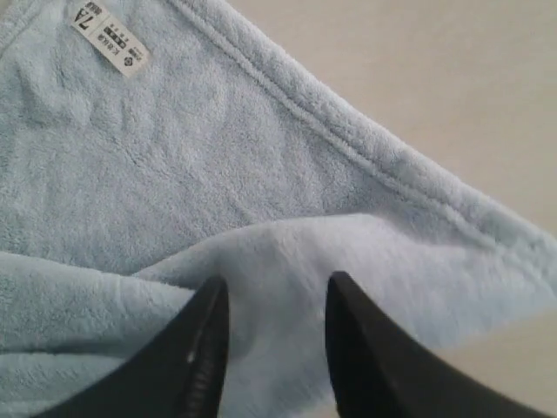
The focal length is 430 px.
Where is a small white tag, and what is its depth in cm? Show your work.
Position in the image: (93, 21)
Edge pixels: (99, 50), (122, 25)
Span in the image = √((122 - 99)² + (50 - 25)²) = 34 px
Real span ≈ 2.0 cm
Distance from the camera = focal length · real span / span in the image = 430 · 2.0 / 34 = 25.3 cm
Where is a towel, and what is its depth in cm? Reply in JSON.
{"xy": [178, 173], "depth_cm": 22.9}
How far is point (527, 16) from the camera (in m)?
0.209
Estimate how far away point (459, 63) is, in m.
0.212
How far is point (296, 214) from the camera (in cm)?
21.5
